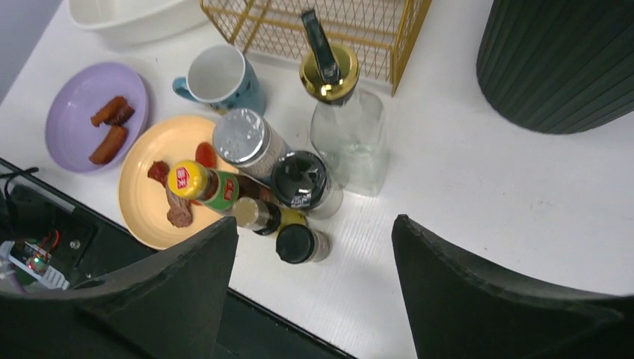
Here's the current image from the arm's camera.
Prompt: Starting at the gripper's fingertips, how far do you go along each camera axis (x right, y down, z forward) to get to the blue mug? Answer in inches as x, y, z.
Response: (-5.3, -6.2, 12.1)

